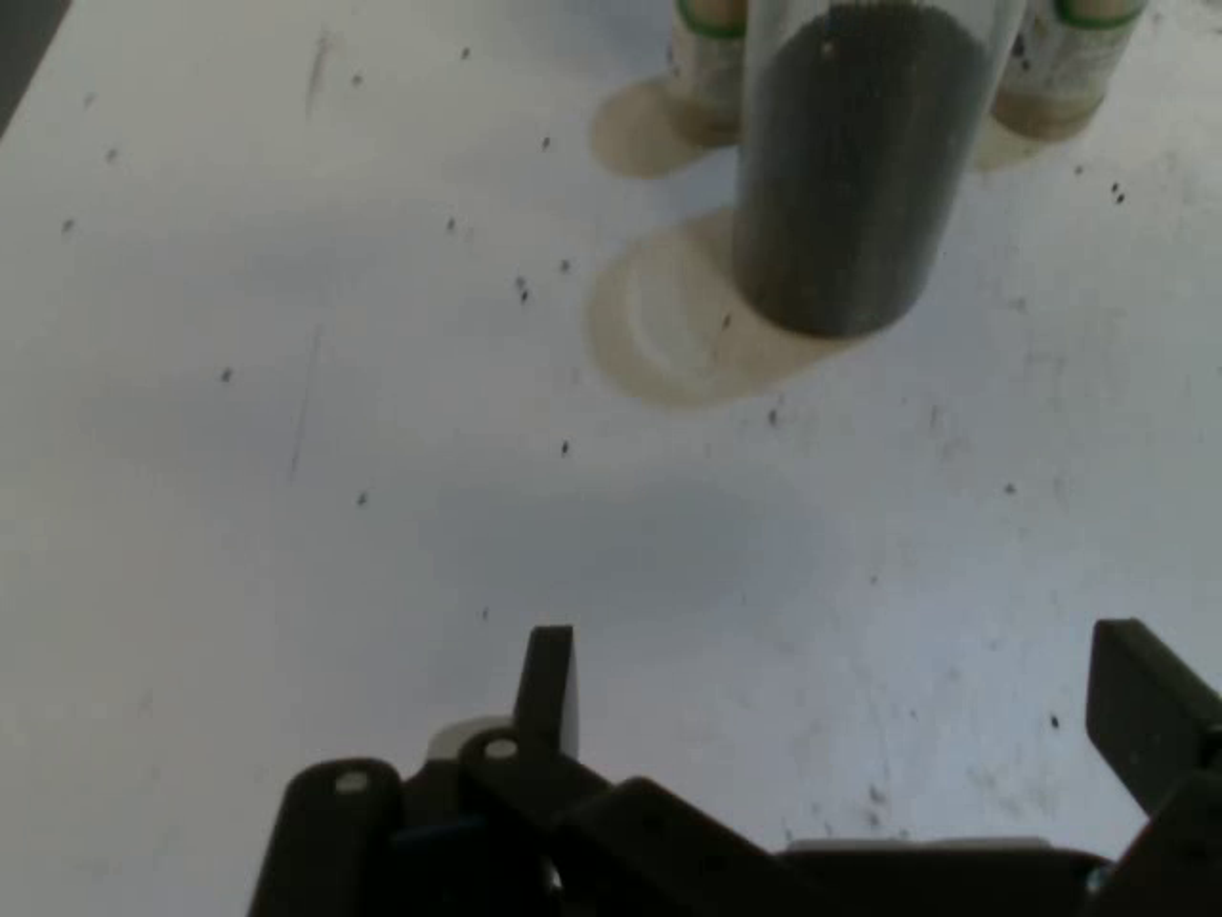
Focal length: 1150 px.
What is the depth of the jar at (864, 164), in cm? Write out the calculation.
Physical size: about 6.1 cm
Opposite edges: (739, 157), (964, 171)
Apparent size = sqrt((964 - 739)^2 + (171 - 157)^2) = 225 px
Depth = focal length * physical size / apparent size = 1150 * 6.1 / 225 = 31.2 cm
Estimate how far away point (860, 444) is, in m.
0.362
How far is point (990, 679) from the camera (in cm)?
33.1
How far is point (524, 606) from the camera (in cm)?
35.1
